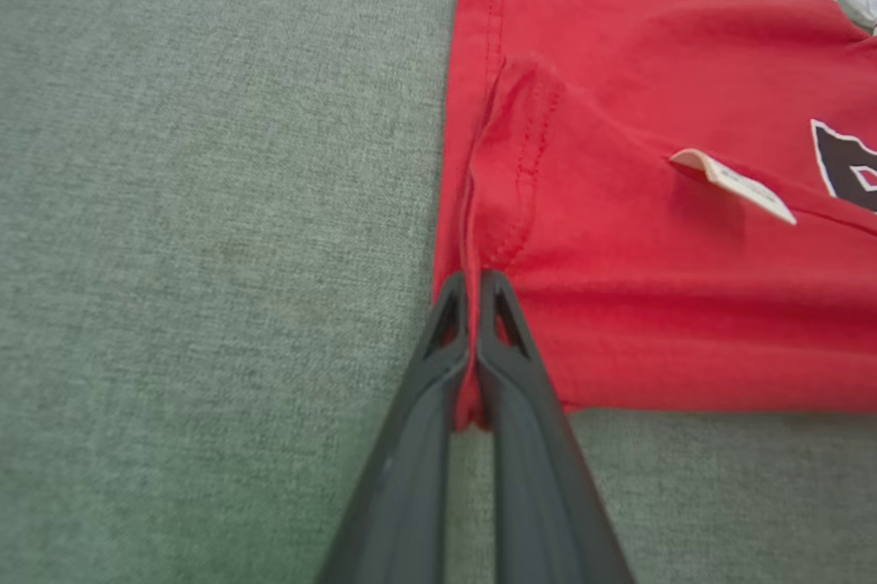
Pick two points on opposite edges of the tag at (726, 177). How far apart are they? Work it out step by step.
Actual size ~ 3.6 cm
Opposite edges: (678, 152), (791, 212)
Apparent size = sqrt((791 - 678)**2 + (212 - 152)**2) = 128 px
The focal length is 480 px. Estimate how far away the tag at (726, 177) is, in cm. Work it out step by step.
Distance from the camera = focal length * actual size / apparent size = 480 * 3.6 / 128 = 13.5 cm
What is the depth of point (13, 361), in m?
0.096
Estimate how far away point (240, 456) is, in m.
0.098
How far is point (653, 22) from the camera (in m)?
0.189
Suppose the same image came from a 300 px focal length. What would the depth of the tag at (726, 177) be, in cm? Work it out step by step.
Distance from the camera = focal length * actual size / apparent size = 300 * 3.6 / 128 = 8.4 cm
